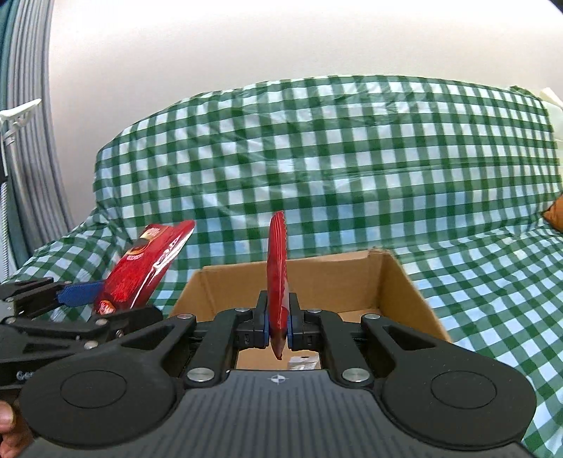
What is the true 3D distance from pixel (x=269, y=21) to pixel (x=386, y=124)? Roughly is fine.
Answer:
46 cm
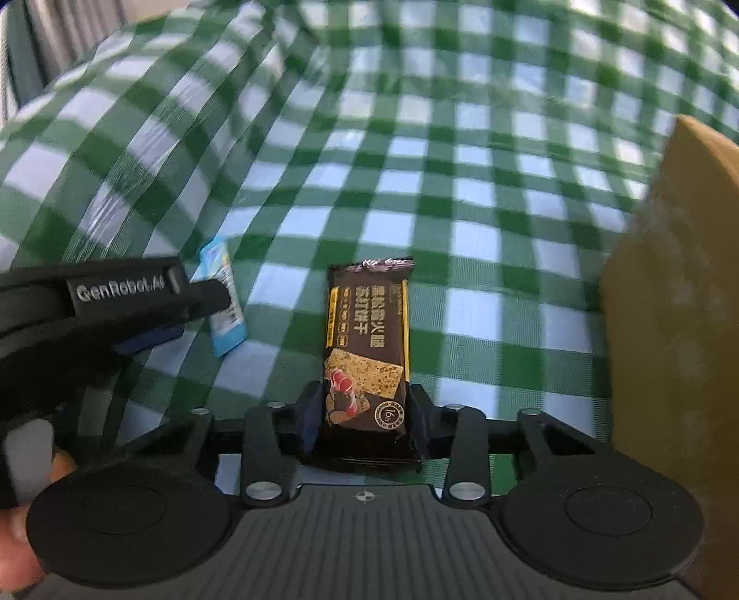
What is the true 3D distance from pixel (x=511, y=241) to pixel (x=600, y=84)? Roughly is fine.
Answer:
25 cm
